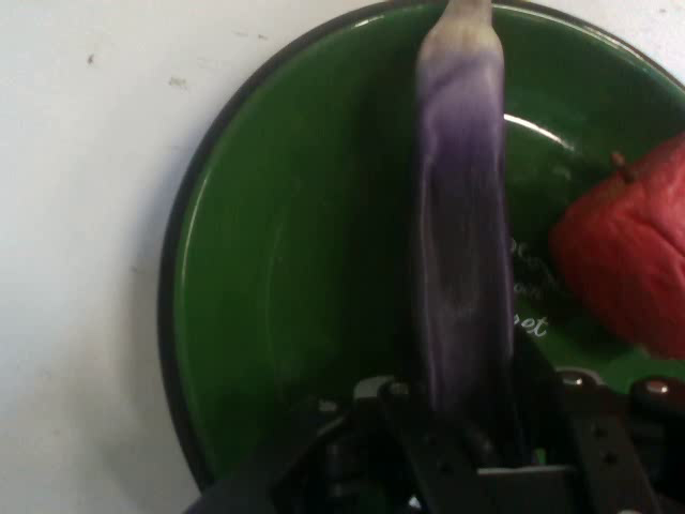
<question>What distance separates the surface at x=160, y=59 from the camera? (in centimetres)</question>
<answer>around 24 centimeters</answer>
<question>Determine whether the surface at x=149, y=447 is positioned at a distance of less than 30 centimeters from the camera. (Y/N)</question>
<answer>Y</answer>
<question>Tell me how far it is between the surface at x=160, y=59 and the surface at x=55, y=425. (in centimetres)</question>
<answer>around 13 centimeters</answer>
